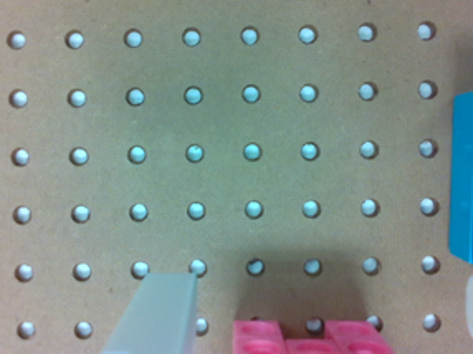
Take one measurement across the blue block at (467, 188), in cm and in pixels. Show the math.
True size ≈ 6.7 cm
Edge pixels: (467, 93), (467, 260)
Apparent size = 260 - 93 = 167 px
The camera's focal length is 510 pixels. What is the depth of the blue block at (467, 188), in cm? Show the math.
Distance = focal length · true size / apparent size = 510 · 6.7 / 167 = 20.5 cm
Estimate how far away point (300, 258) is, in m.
0.222
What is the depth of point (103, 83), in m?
0.221
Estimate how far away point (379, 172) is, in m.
0.221
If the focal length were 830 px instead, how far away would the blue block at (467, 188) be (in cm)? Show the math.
Distance = focal length · true size / apparent size = 830 · 6.7 / 167 = 33.3 cm
